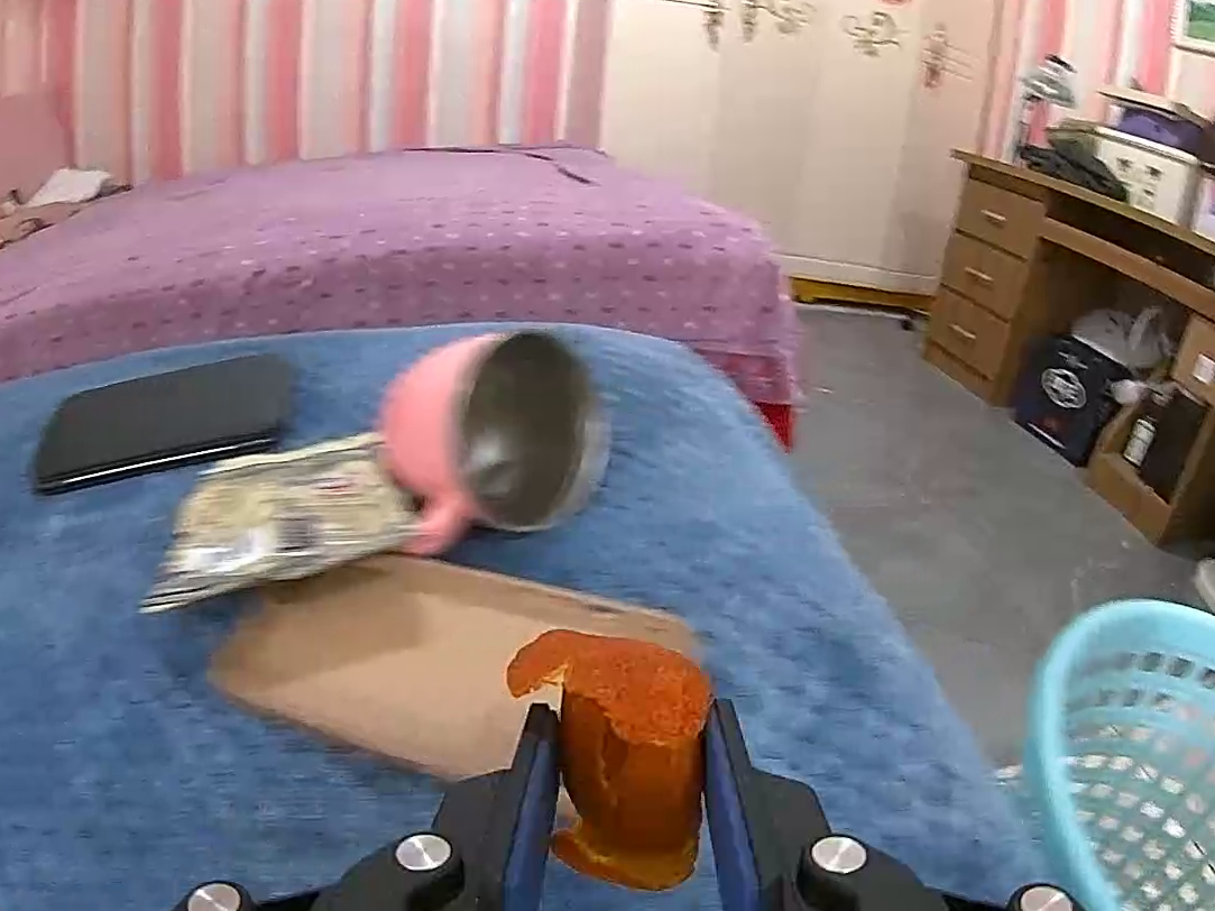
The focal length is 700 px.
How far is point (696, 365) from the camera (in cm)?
43.1
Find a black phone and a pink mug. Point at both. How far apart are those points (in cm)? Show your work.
Black phone: pixel (232, 405), depth ~ 31.3 cm
Pink mug: pixel (494, 425), depth ~ 30.1 cm
Difference in the image plane ~ 14.7 cm
Depth difference = 31.3 - 30.1 = 1.2 cm
Straight-line distance = sqrt(difference in the image plane**2 + depth difference**2) = sqrt(14.7**2 + 1.2**2) = 14.7 cm
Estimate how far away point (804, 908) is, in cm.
7.0
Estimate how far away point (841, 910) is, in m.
0.067
